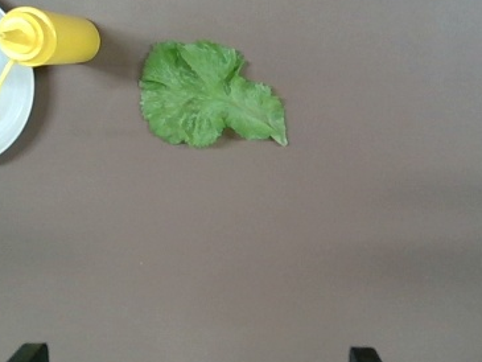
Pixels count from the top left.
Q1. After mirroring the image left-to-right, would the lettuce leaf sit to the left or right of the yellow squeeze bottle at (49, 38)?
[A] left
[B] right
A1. A

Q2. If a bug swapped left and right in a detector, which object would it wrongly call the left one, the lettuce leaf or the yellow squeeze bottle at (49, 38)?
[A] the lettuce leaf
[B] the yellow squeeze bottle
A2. A

